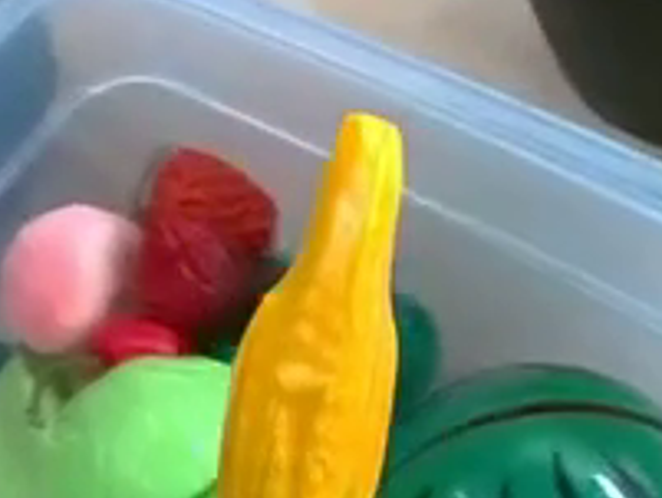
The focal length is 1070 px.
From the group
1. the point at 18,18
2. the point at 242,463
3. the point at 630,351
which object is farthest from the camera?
the point at 18,18

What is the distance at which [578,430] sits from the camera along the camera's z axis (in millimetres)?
165

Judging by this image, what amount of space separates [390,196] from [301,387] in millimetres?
22

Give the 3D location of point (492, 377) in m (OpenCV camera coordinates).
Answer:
(0.026, 0.022, 0.183)

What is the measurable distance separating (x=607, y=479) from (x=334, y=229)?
72 mm

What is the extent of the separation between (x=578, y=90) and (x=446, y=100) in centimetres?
9.3

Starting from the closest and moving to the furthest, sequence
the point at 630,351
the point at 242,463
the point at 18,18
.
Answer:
the point at 242,463, the point at 630,351, the point at 18,18

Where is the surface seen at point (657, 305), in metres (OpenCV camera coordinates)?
(0.049, 0.009, 0.170)

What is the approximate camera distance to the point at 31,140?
0.691 feet

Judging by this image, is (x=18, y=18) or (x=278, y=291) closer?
(x=278, y=291)

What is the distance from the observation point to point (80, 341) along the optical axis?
0.653 feet

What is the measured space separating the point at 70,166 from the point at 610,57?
0.110 metres

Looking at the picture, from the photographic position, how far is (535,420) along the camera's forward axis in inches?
6.58

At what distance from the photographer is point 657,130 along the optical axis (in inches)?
9.74

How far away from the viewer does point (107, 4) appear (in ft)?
0.675

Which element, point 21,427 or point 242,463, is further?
point 21,427

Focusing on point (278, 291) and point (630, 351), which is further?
point (630, 351)

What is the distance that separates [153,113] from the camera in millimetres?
220

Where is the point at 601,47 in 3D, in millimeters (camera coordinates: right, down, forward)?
(52, -38, 223)

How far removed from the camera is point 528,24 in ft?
0.914

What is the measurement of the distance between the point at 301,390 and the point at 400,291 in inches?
3.97

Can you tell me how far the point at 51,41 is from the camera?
0.205 meters

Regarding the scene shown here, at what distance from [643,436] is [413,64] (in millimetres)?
69
